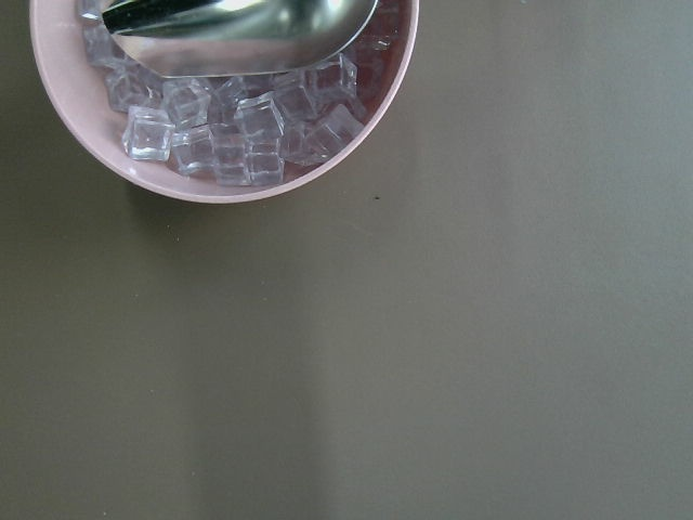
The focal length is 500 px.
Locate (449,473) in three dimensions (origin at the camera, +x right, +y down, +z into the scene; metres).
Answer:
(0.070, 0.149, 0.345)

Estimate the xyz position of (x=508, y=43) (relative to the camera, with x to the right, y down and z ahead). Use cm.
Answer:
(10.9, -14.5, 33.9)

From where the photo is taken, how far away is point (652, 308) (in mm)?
336

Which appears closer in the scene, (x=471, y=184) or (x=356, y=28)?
(x=356, y=28)

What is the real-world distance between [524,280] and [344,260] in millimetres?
123

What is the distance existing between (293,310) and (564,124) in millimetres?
224

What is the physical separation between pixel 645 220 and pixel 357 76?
215 mm

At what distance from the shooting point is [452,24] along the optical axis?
13.42 inches

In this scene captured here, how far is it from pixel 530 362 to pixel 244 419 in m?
0.202

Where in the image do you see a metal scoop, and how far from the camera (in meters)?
(248, 28), 0.252 meters

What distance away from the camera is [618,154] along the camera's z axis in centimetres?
33.6

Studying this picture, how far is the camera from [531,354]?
34.1 cm

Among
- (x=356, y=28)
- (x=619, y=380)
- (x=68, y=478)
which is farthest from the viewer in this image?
(x=68, y=478)

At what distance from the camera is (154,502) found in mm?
357

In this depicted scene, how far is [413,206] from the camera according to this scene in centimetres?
34.4

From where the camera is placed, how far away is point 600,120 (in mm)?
337

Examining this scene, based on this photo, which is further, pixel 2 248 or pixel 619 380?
pixel 2 248

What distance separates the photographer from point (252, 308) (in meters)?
0.351
